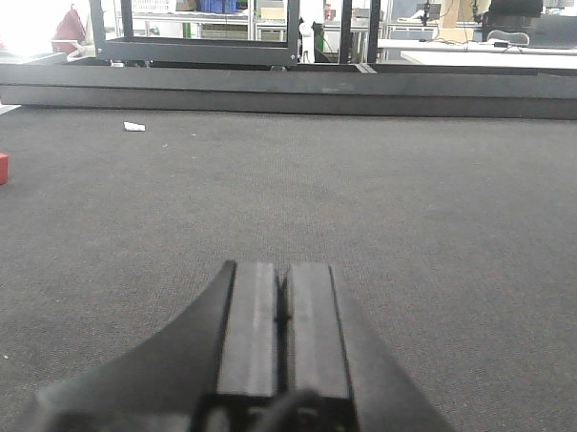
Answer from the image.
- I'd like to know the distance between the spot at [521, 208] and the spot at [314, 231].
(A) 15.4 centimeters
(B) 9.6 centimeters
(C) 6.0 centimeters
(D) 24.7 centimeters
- D
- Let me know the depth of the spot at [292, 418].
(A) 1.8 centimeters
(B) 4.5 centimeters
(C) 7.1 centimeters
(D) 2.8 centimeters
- C
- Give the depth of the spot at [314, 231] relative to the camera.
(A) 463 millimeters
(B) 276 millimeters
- A
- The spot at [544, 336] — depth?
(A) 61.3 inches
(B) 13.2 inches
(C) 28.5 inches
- B
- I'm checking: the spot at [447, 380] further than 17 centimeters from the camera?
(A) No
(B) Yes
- B
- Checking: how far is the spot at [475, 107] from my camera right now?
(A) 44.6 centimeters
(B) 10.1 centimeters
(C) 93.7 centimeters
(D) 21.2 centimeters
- C
